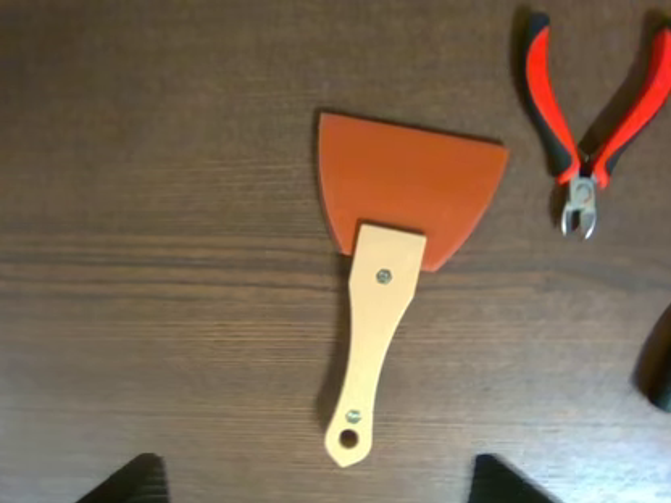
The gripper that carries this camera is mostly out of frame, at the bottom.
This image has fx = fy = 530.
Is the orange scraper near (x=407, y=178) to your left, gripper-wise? Nope.
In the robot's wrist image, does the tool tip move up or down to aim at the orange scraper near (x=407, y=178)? up
